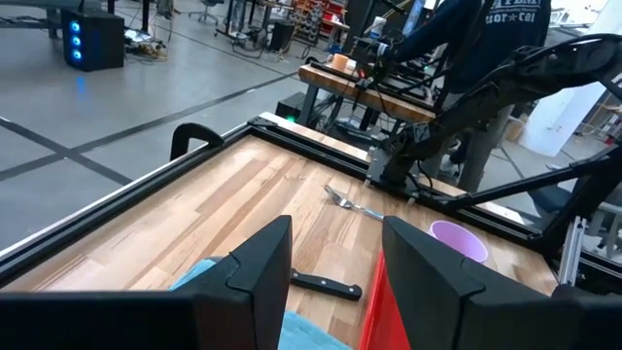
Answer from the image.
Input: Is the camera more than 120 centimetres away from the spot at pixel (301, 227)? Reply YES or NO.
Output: NO
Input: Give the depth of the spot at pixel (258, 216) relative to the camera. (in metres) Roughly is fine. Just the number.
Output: 0.52
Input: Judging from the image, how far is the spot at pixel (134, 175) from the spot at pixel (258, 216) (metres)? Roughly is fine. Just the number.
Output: 1.64
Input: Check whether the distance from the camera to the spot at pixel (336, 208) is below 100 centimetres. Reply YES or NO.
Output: YES
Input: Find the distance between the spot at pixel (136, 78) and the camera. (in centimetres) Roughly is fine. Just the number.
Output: 314
